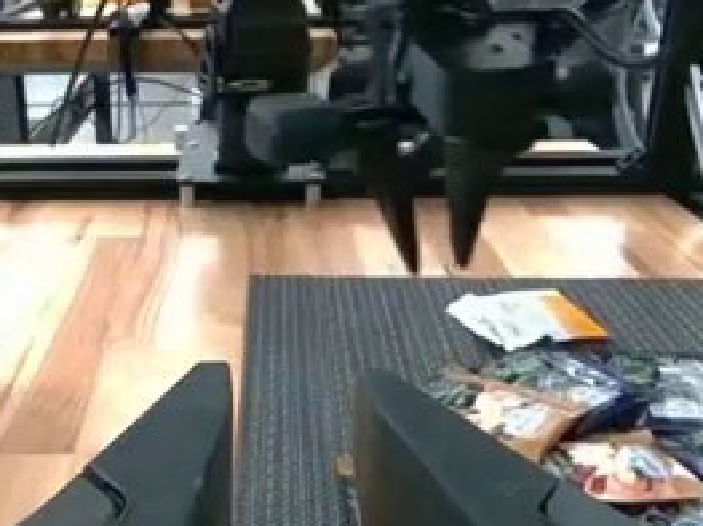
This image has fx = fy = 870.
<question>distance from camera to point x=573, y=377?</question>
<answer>The camera is 47.4 centimetres from point x=573, y=377.</answer>
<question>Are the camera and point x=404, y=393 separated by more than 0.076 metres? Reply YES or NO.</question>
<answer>YES</answer>
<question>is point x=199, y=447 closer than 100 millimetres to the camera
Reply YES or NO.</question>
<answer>YES</answer>
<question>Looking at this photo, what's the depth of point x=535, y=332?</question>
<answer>52.4 centimetres or so.</answer>
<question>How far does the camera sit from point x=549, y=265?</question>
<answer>Roughly 63.0 centimetres from the viewpoint.</answer>
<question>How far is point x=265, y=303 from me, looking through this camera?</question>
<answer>Somewhere near 55.6 centimetres.</answer>
